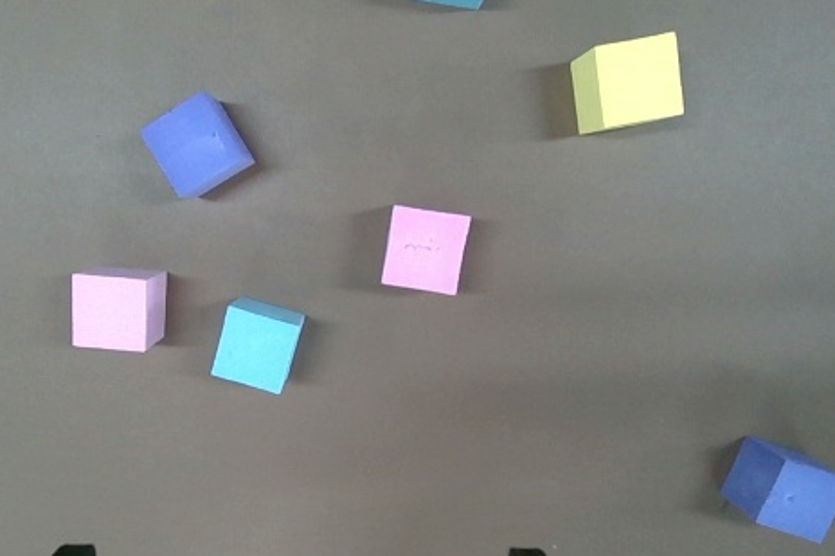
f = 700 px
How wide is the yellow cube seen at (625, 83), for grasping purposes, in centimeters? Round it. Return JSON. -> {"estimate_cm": 8}
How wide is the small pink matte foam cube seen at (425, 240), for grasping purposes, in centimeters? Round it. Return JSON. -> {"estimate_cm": 6}
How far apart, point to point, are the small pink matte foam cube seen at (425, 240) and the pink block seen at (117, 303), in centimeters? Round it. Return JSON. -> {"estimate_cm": 25}
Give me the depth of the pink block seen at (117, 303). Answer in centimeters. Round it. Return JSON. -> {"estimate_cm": 56}
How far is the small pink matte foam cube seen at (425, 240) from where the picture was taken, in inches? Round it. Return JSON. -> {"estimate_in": 22}
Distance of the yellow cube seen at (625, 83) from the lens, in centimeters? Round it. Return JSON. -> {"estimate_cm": 52}
